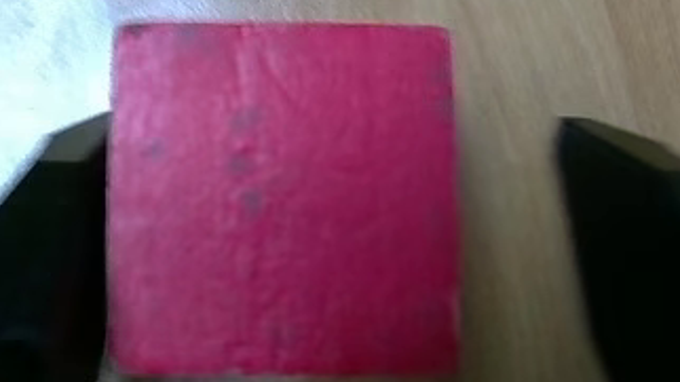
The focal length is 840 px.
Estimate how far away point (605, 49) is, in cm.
13.5
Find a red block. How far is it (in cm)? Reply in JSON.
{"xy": [284, 199], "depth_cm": 9.6}
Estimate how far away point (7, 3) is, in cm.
13.8
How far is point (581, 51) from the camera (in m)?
0.14
